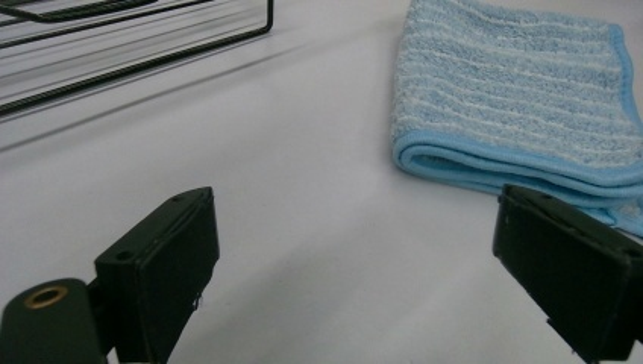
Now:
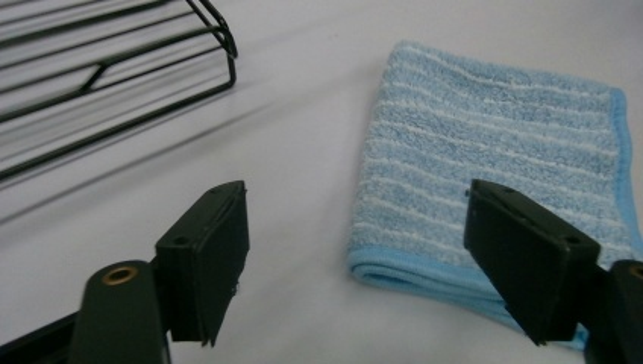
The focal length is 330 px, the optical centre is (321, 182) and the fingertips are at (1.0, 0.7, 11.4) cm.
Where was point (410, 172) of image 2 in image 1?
[441, 83]
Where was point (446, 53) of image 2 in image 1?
out of view
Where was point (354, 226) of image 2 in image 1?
[398, 120]
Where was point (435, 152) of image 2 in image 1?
[461, 72]
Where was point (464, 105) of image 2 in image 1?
[480, 41]
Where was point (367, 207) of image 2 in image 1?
[408, 105]
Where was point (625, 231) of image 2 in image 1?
[635, 127]
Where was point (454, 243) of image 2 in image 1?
[488, 132]
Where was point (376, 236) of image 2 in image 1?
[420, 124]
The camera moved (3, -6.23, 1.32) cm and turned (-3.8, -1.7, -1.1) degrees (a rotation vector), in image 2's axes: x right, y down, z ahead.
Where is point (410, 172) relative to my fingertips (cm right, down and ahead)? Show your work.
Match in image 1: (441, 83)
Lens distortion: small
Without the rotation = (441, 83) rotated by (3.8, 1.7, 1.1) degrees = (457, 60)
Parallax in y = 60 - 172 = -112 px
Pixels from centre = 60 - 182 = -122 px
Depth = (focal length * move down - pixels from centre * move ahead) / parallax = (330 * (-6.23) - (-122) * 1.32) / (-112) = (-2055.9 - (-161.04)) / (-112) = -1894.86 / (-112) = 16.9 cm
Right of the camera = (x - centre x) * depth / focal length = (410 - 321) * 16.9 / 330 = 4.6 cm
Down from the camera = (y - centre y) * depth / focal length = (172 - 182) * 16.9 / 330 = -0.5 cm
Offset = (right, down, depth) - fingertips = (4.6, -0.5, 16.9) - (1.0, 0.7, 11.4) = (3.6, -1.2, 5.5) cm
Is that point where the fingertips would close? no
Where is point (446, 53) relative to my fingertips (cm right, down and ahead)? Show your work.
Match in image 1: out of view, so can't triangulate
Depth: about 20.6 cm
Right of the camera = (x - centre x) * depth / focal length = (446 - 321) * 20.6 / 330 = 7.8 cm
Down from the camera = (y - centre y) * depth / focal length = (53 - 182) * 20.6 / 330 = -8.1 cm
Offset = (right, down, depth) - fingertips = (7.8, -8.1, 20.6) - (1.0, 0.7, 11.4) = (6.8, -8.8, 9.2) cm
Is that point where the fingertips would close? no
